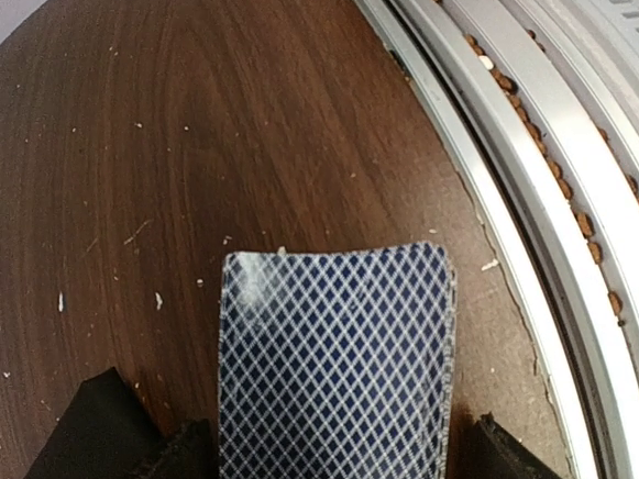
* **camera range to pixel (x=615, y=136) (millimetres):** 107
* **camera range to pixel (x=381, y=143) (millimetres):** 128
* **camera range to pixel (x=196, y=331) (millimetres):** 125
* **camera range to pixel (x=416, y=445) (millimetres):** 75
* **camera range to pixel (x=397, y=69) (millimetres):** 136
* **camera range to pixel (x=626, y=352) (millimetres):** 88
